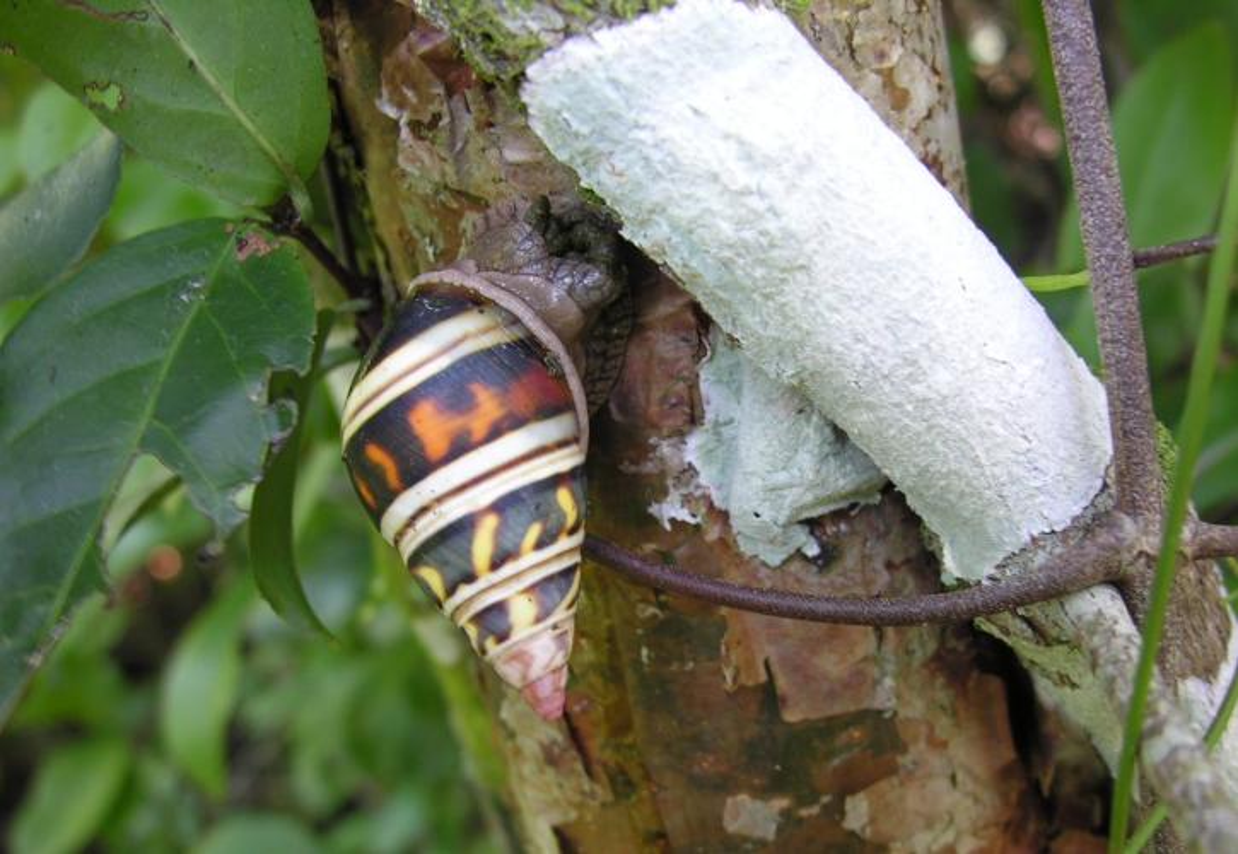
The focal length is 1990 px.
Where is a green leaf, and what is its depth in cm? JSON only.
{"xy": [280, 506], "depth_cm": 25.3}
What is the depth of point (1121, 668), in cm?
20.4
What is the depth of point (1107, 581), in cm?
21.2
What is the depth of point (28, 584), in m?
0.224
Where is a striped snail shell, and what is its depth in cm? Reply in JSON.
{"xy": [478, 467], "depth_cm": 21.0}
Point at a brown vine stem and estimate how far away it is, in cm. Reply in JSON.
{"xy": [902, 608], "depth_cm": 21.5}
